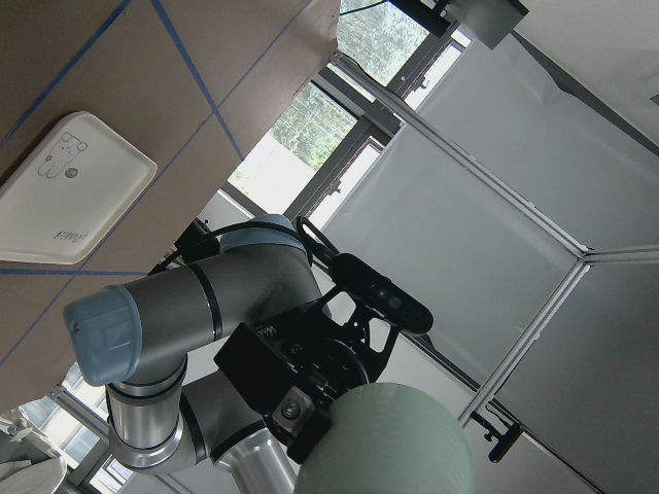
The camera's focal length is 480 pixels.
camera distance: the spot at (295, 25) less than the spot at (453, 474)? No.
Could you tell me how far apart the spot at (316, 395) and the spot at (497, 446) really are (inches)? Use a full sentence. The spot at (316, 395) and the spot at (497, 446) sit about 46.1 inches from each other.
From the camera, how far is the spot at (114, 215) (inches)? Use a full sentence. Along the camera's viewing axis, the spot at (114, 215) is 33.3 inches out.
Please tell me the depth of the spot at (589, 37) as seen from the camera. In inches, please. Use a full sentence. The spot at (589, 37) lies at roughly 92.4 inches from the camera.
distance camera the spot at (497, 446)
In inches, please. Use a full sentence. The spot at (497, 446) lies at roughly 49.0 inches from the camera.
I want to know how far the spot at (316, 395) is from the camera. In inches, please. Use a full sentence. The spot at (316, 395) lies at roughly 10.0 inches from the camera.
